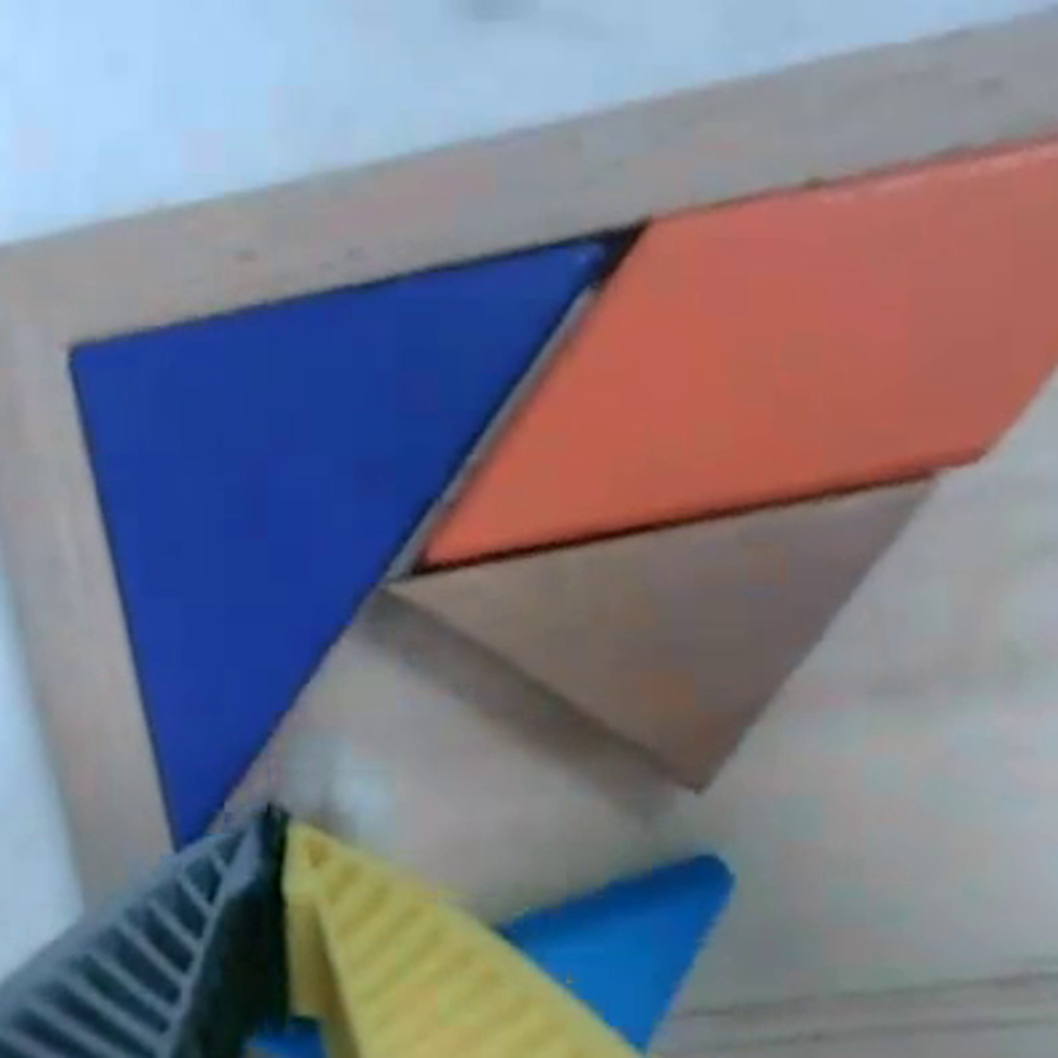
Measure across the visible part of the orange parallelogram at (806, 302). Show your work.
Actual size ~ 2.5 cm
Opposite edges: (784, 193), (846, 489)
Apparent size = sqrt((846 - 784)**2 + (489 - 193)**2) = 302 px
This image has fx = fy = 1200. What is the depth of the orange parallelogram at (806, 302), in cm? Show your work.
Distance from the camera = focal length * actual size / apparent size = 1200 * 2.5 / 302 = 9.9 cm
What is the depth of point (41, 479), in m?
0.110
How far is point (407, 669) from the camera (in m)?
0.116
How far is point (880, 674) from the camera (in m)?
0.113
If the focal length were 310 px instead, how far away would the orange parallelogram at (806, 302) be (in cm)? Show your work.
Distance from the camera = focal length * actual size / apparent size = 310 * 2.5 / 302 = 2.6 cm
